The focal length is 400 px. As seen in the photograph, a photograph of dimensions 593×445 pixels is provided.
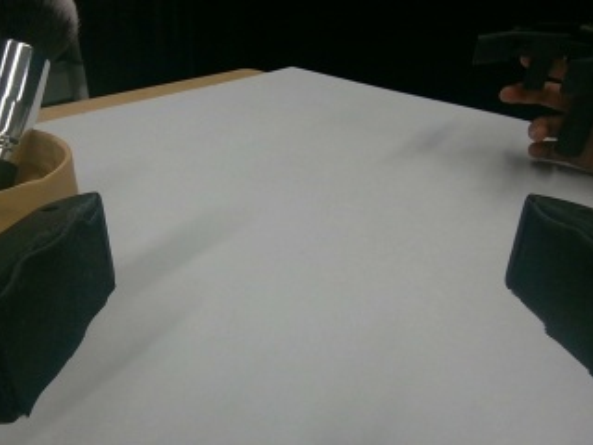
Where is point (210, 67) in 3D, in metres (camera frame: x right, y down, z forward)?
(-0.313, -0.560, 1.441)

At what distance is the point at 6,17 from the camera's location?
6.35 inches

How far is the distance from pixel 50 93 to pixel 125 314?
5.940 ft

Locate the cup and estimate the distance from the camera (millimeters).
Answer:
[0,203], 132 millimeters

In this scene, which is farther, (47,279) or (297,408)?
(297,408)

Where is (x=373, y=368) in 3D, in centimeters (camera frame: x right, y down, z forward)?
(3.4, 6.5, 18.1)

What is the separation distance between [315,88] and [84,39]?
1881 millimetres

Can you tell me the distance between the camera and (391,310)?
21.5 cm

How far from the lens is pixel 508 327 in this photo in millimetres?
215

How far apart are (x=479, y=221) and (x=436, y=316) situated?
125 mm

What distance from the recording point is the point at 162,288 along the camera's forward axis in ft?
0.68

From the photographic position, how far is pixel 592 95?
34.8cm

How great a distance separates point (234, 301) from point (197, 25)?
4.808ft

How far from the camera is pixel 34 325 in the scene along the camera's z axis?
2.44 inches

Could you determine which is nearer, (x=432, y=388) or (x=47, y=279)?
(x=47, y=279)

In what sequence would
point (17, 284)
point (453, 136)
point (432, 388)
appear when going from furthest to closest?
point (453, 136) → point (432, 388) → point (17, 284)

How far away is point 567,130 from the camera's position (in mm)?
371

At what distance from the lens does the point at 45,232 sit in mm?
68
